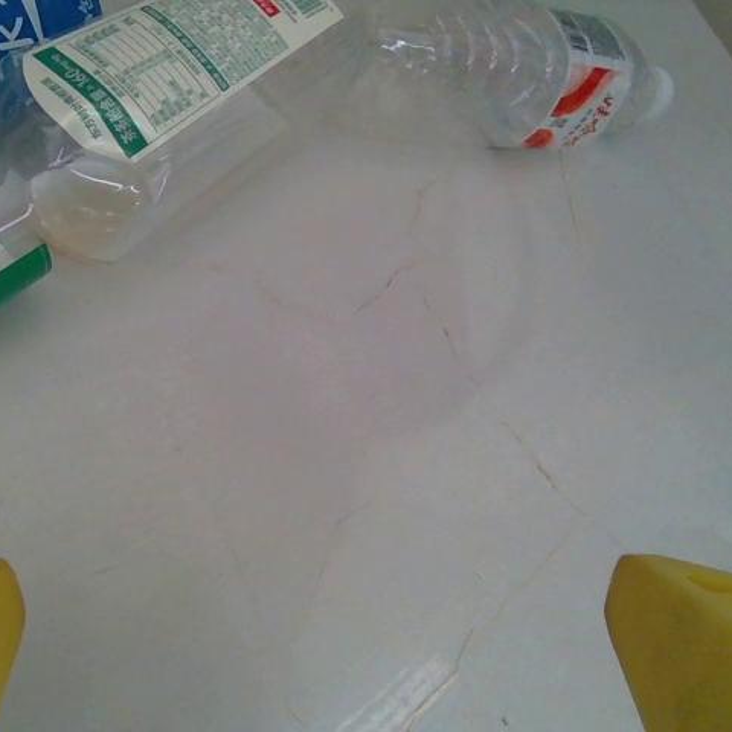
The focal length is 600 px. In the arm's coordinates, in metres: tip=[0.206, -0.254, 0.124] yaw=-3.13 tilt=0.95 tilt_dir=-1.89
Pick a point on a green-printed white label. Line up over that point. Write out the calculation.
Green-printed white label: pixel (124, 83)
Going straight down, the gripper lands at: (168, 613)
Offset right in the image ≈ -0.038 m
Offset up in the image ≈ 0.137 m
Image right, in the arm's axes = (cos(yaw), sin(yaw)) = (cos(-3.13), sin(-3.13)) = (-1.000, -0.012)
Image up, in the arm's axes = (-sin(yaw), cos(yaw)) = (0.012, -1.000)
Move = offset right × image right + offset up × image up = -0.038 × (-1.000, -0.012) + 0.137 × (0.012, -1.000) = (0.040, -0.137) m
Goal = tip + move = (0.206, -0.254) + (0.040, -0.137) = (0.246, -0.391) m
Distance to move = √(0.040² + (-0.137)²) = 0.143 m
Lined up before the move (within 0.02 m)? 0.143 ≥ 0.02, so no
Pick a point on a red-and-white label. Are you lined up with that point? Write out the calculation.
Red-and-white label: pixel (598, 84)
Going straight down, the gripper lands at: (168, 613)
Offset right in the image ≈ 0.179 m
Offset up in the image ≈ 0.240 m
Image right, in the arm's axes = (cos(yaw), sin(yaw)) = (cos(-3.13), sin(-3.13)) = (-1.000, -0.012)
Image up, in the arm's axes = (-sin(yaw), cos(yaw)) = (0.012, -1.000)
Move = offset right × image right + offset up × image up = 0.179 × (-1.000, -0.012) + 0.240 × (0.012, -1.000) = (-0.176, -0.242) m
Goal = tip + move = (0.206, -0.254) + (-0.176, -0.242) = (0.030, -0.496) m
Distance to move = √((-0.176)² + (-0.242)²) = 0.299 m
Lined up (within 0.02 m)? 0.299 ≥ 0.02, so no
